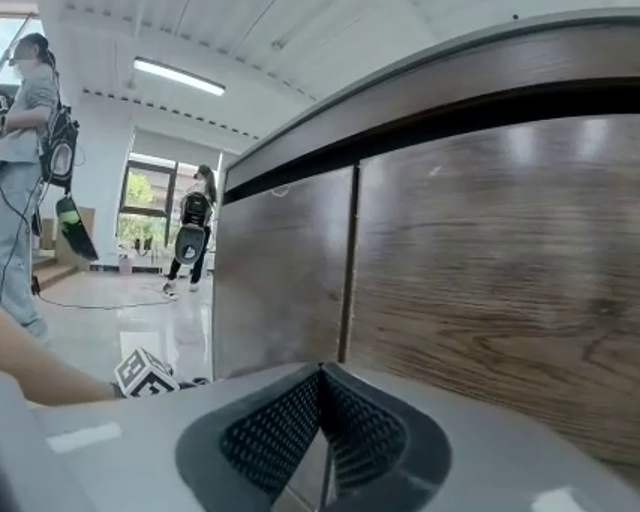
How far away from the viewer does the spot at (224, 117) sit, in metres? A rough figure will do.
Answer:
3.7
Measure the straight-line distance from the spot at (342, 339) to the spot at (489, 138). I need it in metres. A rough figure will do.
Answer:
0.2
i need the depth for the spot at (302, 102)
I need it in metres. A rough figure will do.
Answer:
2.9
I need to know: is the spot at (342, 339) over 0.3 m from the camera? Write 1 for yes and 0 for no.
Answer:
0
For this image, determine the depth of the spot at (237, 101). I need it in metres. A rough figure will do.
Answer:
3.2
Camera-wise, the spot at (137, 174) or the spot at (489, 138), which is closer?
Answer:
spot at (489, 138)
